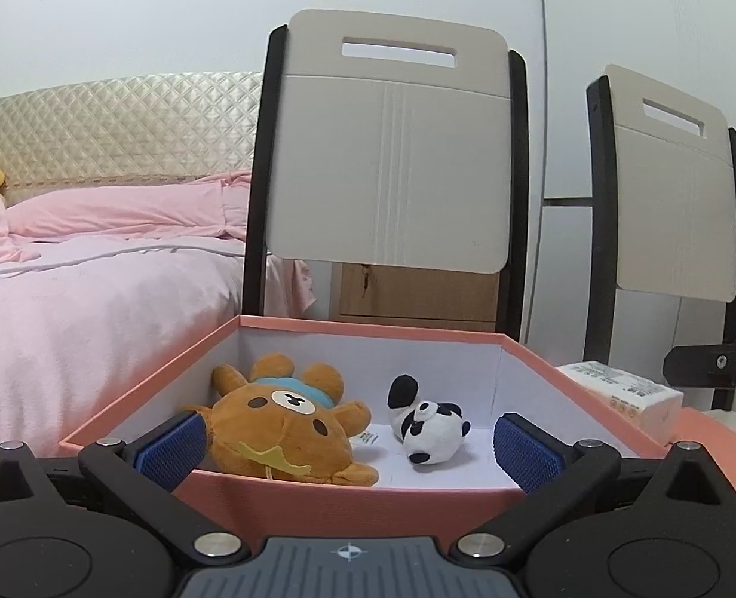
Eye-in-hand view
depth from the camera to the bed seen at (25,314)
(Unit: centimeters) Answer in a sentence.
Measured from the camera, the bed seen at (25,314) is 21.1 centimeters away.
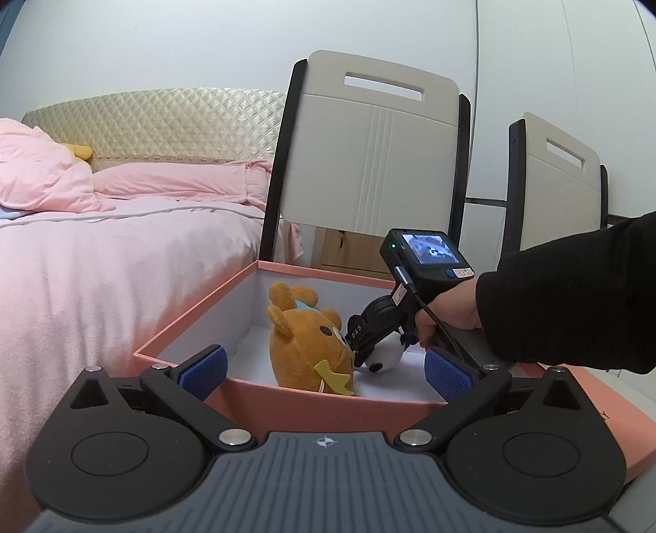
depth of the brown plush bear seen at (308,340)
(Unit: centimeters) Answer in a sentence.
Measured from the camera, the brown plush bear seen at (308,340) is 28.1 centimeters away.
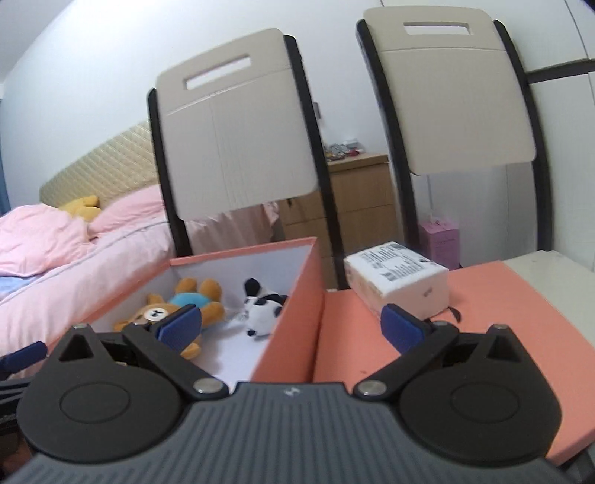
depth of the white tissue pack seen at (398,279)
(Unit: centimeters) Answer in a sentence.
Measured from the camera, the white tissue pack seen at (398,279) is 28.3 centimeters away.
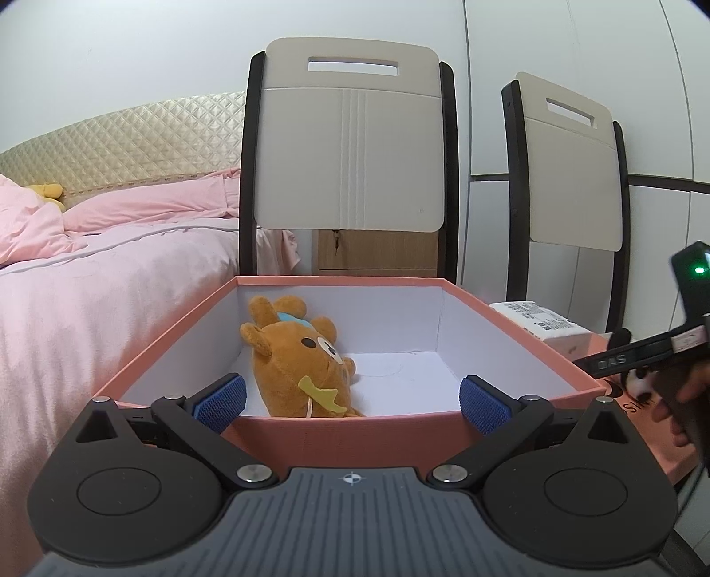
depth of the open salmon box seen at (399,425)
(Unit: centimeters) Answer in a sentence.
Measured from the camera, the open salmon box seen at (399,425) is 14.5 centimeters away.
